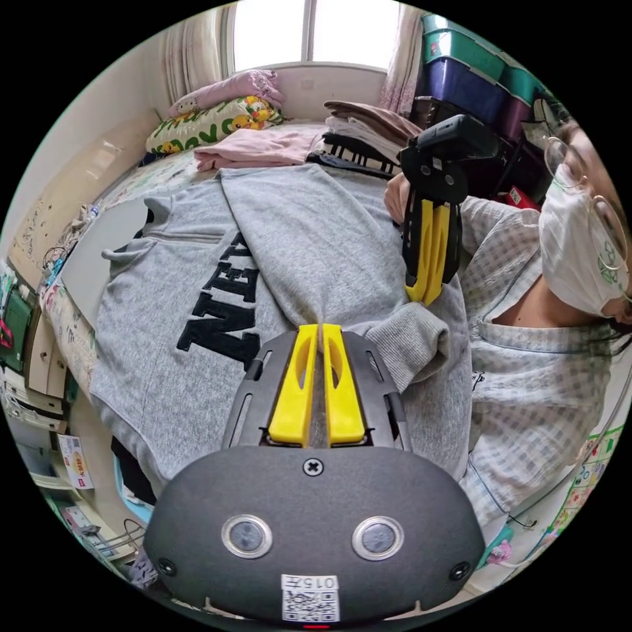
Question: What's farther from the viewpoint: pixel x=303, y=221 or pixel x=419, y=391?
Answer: Pixel x=303, y=221 is more distant.

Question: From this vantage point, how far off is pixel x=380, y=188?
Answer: It's 58.7cm away.

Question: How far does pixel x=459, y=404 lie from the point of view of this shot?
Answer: Roughly 26.2cm from the viewpoint.

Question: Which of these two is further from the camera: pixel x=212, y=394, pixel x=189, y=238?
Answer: The farther one is pixel x=189, y=238.

